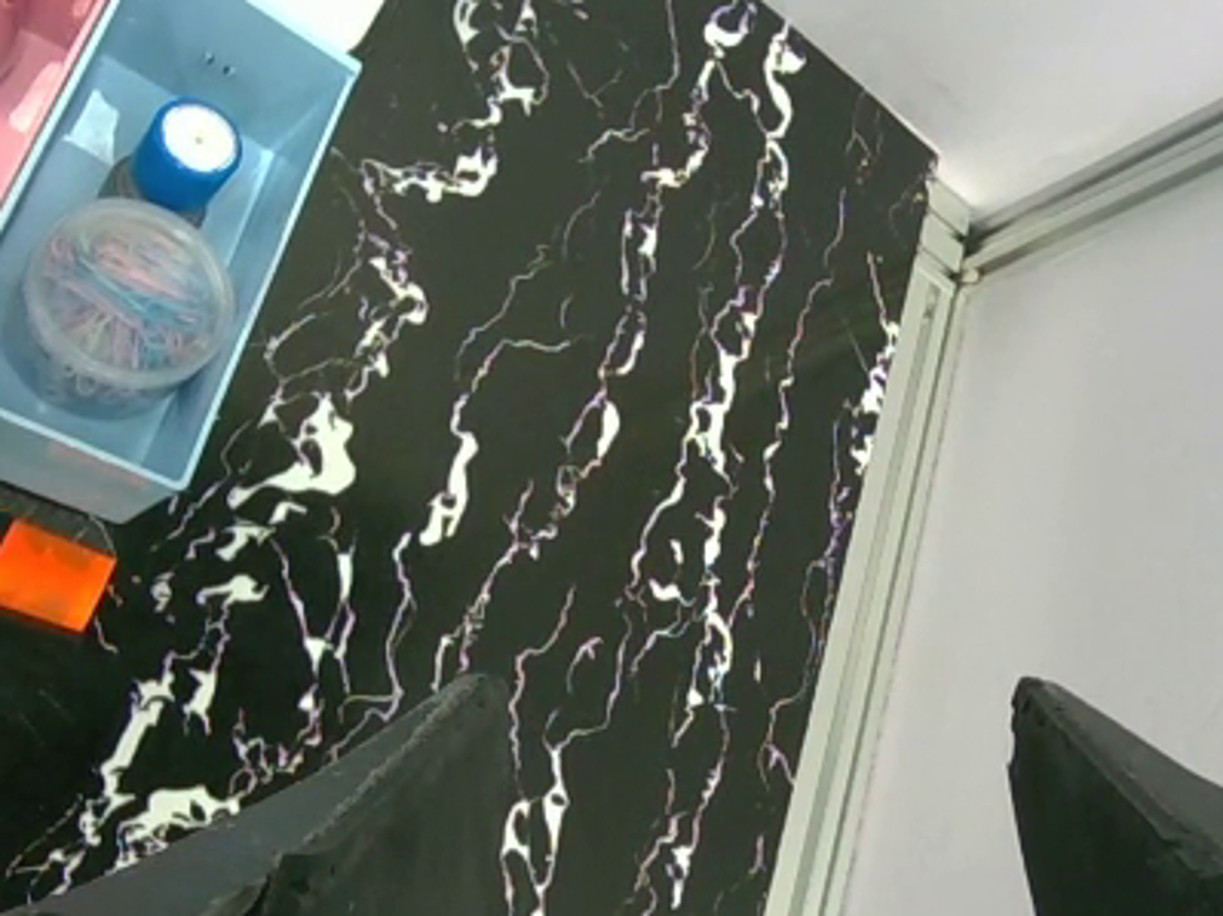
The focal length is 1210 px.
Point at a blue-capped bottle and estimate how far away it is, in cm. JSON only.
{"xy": [185, 160], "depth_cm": 38.1}
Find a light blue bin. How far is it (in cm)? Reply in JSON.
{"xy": [179, 32], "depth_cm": 41.2}
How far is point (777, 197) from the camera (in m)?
0.64
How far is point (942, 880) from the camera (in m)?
0.59
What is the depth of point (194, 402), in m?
0.39
